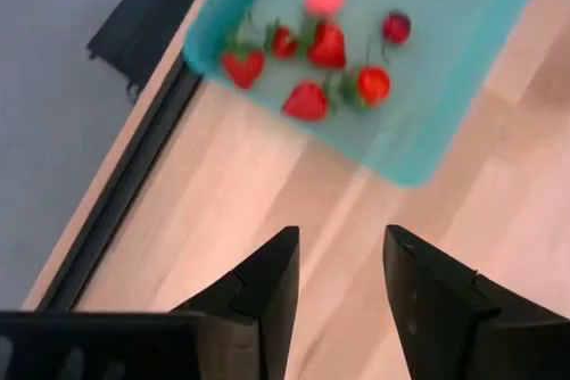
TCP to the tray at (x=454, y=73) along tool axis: 0.228 m
